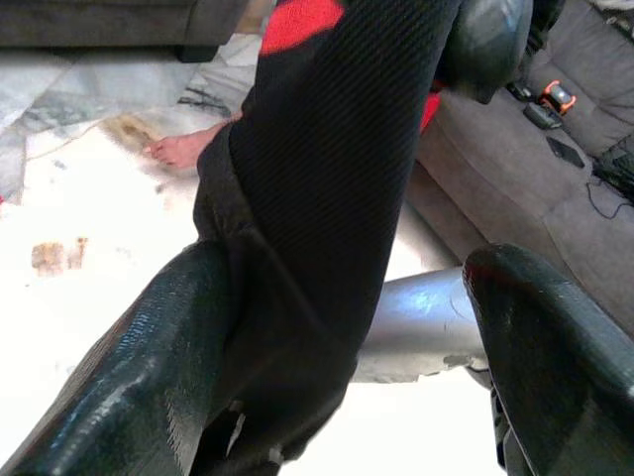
<question>Which object, the point at (x=535, y=420) or the point at (x=530, y=100), has more distance to the camera?
A) the point at (x=535, y=420)
B) the point at (x=530, y=100)</question>
<answer>B) the point at (x=530, y=100)</answer>
<question>Distance of the point at (x=539, y=451) relative to the point at (x=180, y=196)?
A) 41 inches
B) 20 inches</question>
<answer>A) 41 inches</answer>
<question>How far is the point at (x=180, y=196) from where the picture was taken?
A) 40 inches
B) 78 inches
C) 151 inches
D) 21 inches</question>
<answer>A) 40 inches</answer>
